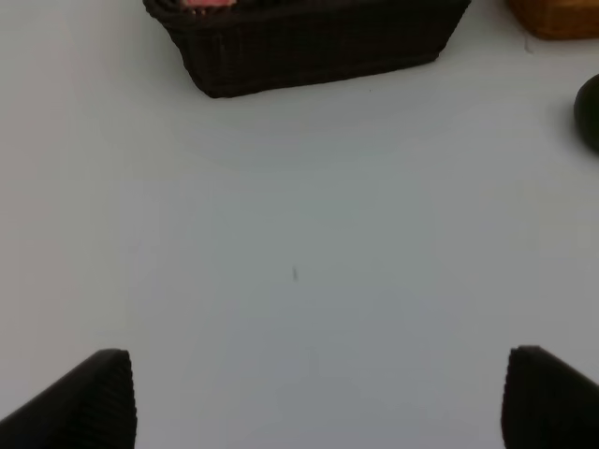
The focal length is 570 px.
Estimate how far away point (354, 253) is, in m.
0.424
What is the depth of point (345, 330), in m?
0.388
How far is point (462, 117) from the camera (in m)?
0.512
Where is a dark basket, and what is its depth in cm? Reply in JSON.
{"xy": [309, 42], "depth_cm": 47.4}
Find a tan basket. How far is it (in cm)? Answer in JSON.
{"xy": [557, 19], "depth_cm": 55.7}
